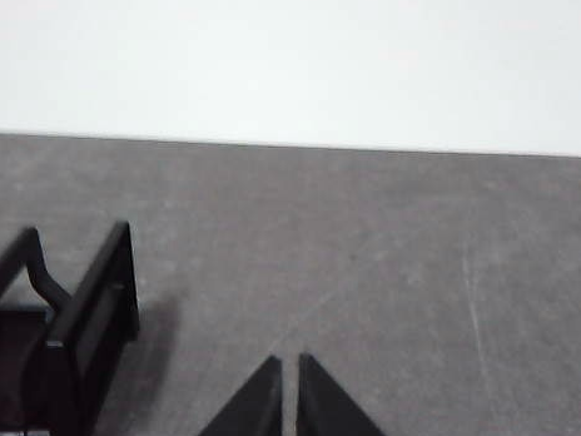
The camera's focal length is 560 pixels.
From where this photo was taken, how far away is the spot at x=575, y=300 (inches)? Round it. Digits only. 17
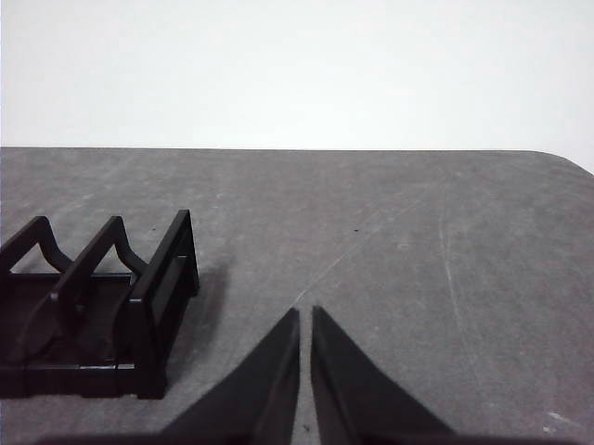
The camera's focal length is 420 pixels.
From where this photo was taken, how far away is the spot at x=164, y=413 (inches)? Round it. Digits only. 10
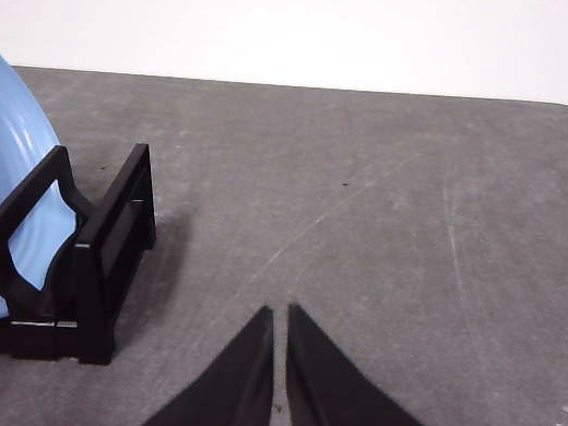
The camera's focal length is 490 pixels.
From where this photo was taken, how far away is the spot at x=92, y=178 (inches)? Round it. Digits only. 17
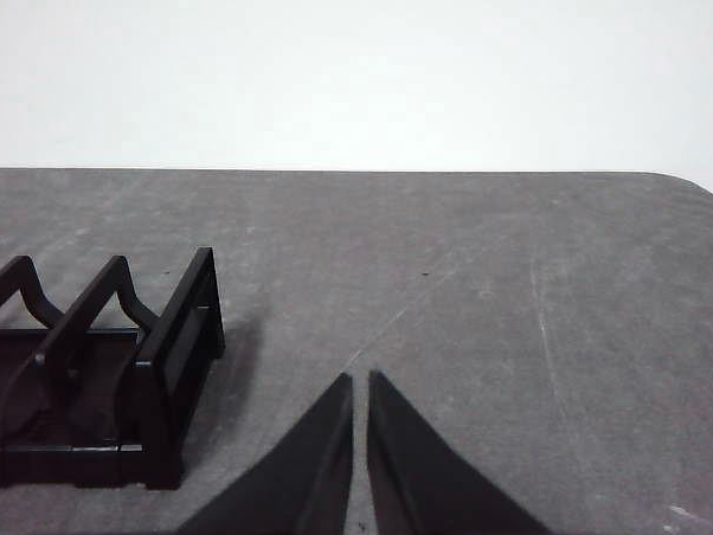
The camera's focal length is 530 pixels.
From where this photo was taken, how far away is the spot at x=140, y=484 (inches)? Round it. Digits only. 11
